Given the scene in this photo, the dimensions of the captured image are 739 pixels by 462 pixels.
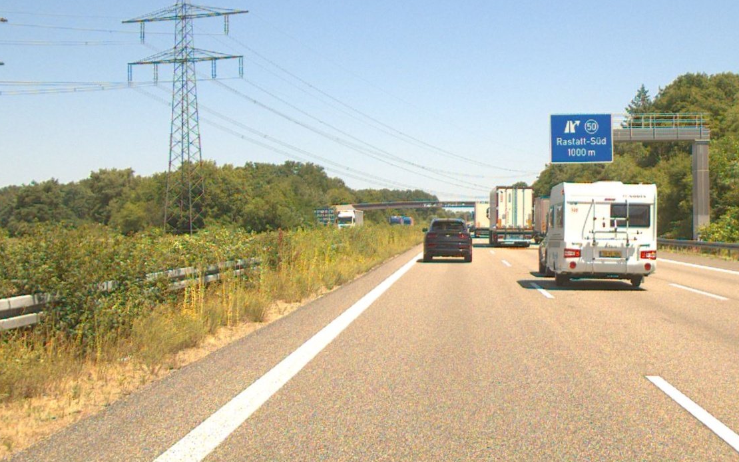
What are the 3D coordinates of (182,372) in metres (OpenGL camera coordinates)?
(-1.87, -1.36, -11.11)

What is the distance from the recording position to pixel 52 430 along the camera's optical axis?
26.9 ft

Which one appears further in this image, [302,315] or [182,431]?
[302,315]

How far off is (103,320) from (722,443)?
7.38 meters

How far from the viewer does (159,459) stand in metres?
7.03

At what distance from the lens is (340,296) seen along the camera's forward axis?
2244cm

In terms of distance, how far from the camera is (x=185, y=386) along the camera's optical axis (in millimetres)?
10298

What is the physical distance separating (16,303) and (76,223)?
162 centimetres

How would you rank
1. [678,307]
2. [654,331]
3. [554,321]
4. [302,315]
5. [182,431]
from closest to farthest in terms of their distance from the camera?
[182,431], [654,331], [554,321], [302,315], [678,307]

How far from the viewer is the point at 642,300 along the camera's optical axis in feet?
70.8

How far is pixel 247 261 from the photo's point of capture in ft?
73.0

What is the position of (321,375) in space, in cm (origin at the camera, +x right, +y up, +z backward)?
(-47, -138, -1085)

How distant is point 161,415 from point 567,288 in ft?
58.9

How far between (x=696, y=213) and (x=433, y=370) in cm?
5984

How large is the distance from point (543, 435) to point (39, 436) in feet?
11.9

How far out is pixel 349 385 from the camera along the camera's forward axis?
10.2 metres

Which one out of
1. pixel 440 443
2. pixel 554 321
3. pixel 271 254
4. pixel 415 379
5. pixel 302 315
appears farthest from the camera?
pixel 271 254

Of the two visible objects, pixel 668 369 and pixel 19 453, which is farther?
pixel 668 369

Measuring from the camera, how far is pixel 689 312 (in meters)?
18.4

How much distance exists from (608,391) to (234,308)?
7.56 metres

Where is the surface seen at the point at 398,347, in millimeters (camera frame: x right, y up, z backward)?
(363, -1378, -13340)

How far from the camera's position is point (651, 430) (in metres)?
7.96

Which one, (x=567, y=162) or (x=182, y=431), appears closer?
(x=182, y=431)
